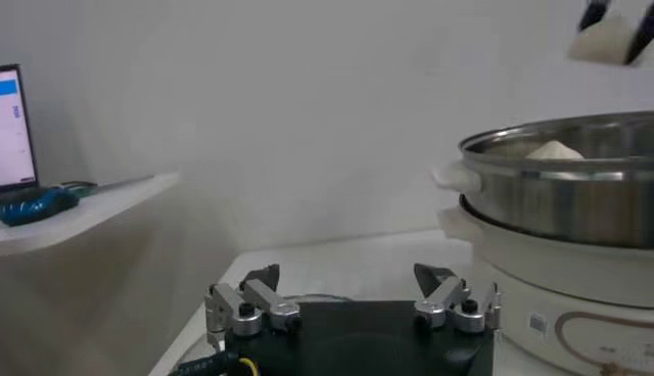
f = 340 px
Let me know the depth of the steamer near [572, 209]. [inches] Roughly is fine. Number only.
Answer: 11
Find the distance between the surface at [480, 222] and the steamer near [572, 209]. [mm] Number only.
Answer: 98
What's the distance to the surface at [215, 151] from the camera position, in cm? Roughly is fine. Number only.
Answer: 73
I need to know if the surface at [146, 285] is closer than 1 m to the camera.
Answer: yes
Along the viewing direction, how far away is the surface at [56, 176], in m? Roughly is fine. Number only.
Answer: 0.77
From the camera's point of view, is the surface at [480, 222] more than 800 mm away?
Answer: no
